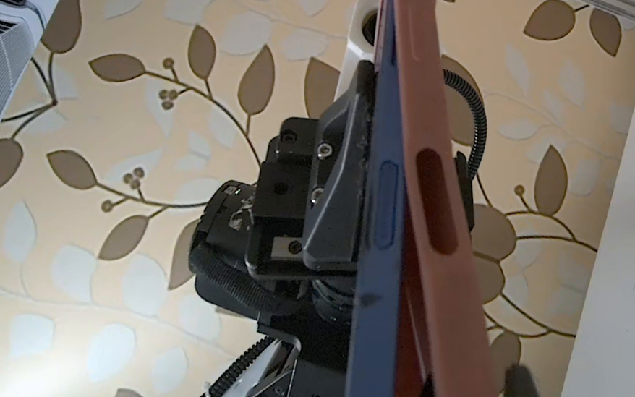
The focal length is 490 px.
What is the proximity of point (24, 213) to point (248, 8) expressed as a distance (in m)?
0.443

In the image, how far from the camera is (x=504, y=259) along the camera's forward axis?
779 mm

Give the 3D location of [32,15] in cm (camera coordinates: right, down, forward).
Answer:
(-116.1, -76.2, 248.7)

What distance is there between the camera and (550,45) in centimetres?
75.9

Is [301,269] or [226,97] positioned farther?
[226,97]

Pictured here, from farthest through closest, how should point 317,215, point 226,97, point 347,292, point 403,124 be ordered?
point 226,97 → point 347,292 → point 317,215 → point 403,124

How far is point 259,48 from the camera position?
2.830 ft

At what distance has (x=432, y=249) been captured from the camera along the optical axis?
0.088 meters

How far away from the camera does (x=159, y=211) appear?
891 mm

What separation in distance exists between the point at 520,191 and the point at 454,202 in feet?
2.460

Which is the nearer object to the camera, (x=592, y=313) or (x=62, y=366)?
(x=592, y=313)

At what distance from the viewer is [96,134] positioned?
0.912m

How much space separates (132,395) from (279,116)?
441 mm

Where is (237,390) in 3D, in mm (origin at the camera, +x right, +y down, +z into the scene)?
(-44, 115, 372)

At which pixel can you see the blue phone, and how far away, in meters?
[376,269], 0.096 meters

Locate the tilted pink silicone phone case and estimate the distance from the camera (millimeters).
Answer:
(455, 335), 82 millimeters

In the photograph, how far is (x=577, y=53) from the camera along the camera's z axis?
0.749m

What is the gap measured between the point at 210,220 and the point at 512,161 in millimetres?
598

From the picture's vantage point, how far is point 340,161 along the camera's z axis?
19.1 cm
